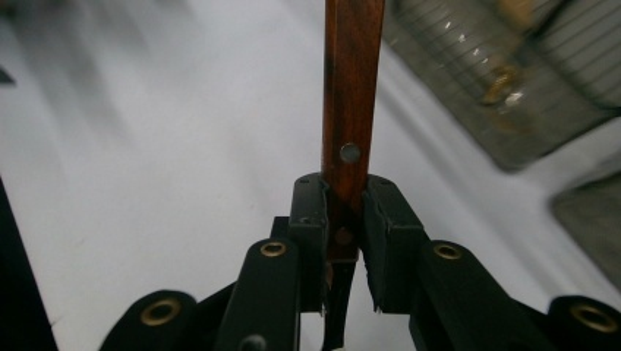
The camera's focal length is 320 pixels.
> What is the depth value of the handle near column 350, row 110, in inches?
That's 3.0 inches.
> is the spot at column 380, row 297 further away than 4 inches from cam
True or false?
false
> Roughly how far is the handle near column 350, row 110 from the spot at column 380, row 297 in the actual scene, in inches?
The distance is about 1.7 inches.
> Which one is more in the foreground, the spot at column 242, row 78 or the spot at column 428, row 206?
Going with the spot at column 428, row 206.
> is the camera less than 20 inches away from the spot at column 16, row 193
True or false?
true
> what's the real distance the spot at column 16, row 193 to the spot at column 599, row 249
(Unit: inches)
About 13.5 inches apart.
> Estimate the real-world distance between the spot at column 456, row 190 and the spot at column 428, row 206. (Unit: inches)
About 0.8 inches apart.
> If I drew a straight line from the spot at column 569, row 40 to the spot at column 242, row 78, how long would it be, in inches?
About 8.6 inches.
